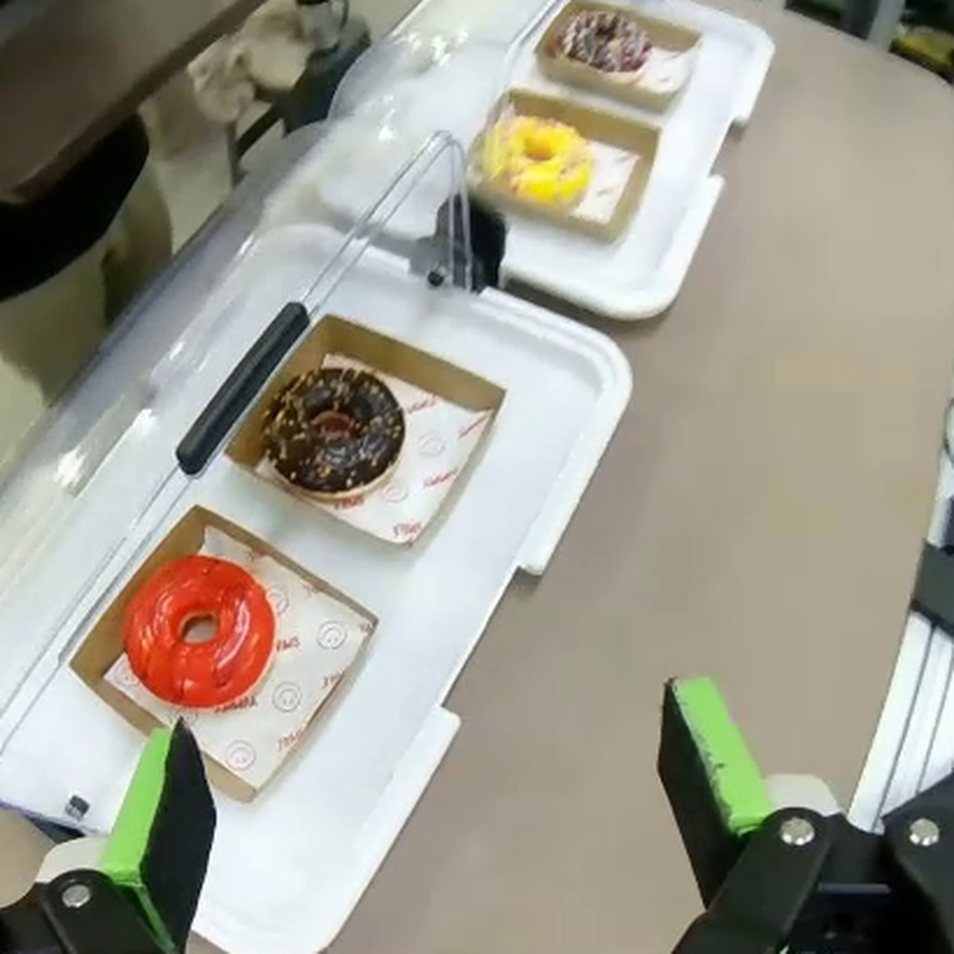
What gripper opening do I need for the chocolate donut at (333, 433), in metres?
0.088 m

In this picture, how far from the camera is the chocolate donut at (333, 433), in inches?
21.3 in

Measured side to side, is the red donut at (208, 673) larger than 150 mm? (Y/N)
N

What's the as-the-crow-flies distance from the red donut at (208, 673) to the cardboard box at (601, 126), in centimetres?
55.2 cm

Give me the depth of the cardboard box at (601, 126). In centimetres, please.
67.2 cm

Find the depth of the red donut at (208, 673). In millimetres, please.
466 mm

